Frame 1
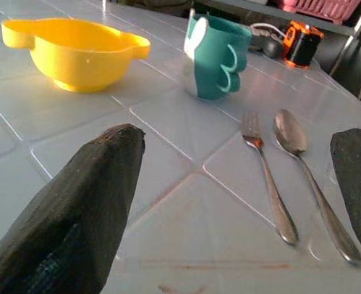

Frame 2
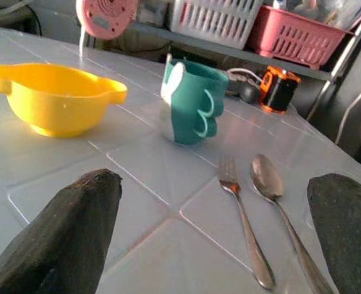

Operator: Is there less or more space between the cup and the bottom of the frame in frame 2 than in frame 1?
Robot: less
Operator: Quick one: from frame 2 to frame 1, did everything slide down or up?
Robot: up
